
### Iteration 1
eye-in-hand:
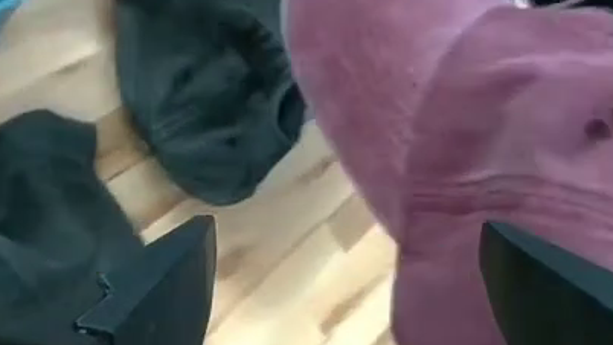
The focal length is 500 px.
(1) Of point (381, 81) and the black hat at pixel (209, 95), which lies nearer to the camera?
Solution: Between point (381, 81) and the black hat at pixel (209, 95), the one more in the foreground is point (381, 81).
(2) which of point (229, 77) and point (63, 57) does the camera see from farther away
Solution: Of the pair point (229, 77) and point (63, 57), the one farther out is point (229, 77).
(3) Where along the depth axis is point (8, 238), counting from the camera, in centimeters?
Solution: The depth of point (8, 238) is 28.3 cm.

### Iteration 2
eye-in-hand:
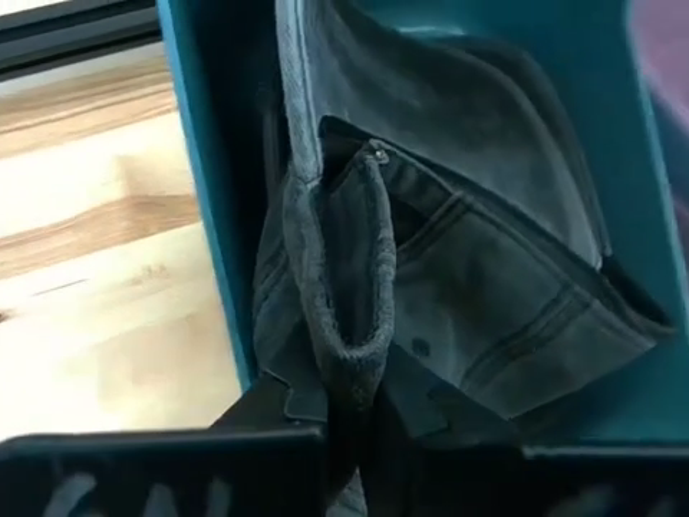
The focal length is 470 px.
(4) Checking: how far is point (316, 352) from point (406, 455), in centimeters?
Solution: As the crow flies, point (316, 352) to point (406, 455) is 2.4 cm.
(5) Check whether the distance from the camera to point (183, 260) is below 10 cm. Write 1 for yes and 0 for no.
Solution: 0
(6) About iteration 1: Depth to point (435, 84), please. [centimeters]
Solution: Point (435, 84) is at a depth of 18.1 cm.
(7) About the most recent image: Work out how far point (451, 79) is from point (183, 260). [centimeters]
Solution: Measured in 3D, the distance from point (451, 79) to point (183, 260) is 15.8 cm.
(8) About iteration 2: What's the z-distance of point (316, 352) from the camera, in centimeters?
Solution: The z-distance from the camera to point (316, 352) is 7.9 cm.
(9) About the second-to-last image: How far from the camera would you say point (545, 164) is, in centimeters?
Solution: The camera sees point (545, 164) at a depth of 16.7 cm.
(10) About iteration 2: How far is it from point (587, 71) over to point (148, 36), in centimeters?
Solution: The straight-line distance between point (587, 71) and point (148, 36) is 21.2 cm.
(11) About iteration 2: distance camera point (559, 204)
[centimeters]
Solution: The distance between the camera and point (559, 204) comes out to 21.6 cm.
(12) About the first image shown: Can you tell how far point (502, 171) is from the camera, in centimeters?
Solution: Measured from the camera, point (502, 171) is 17.1 cm away.
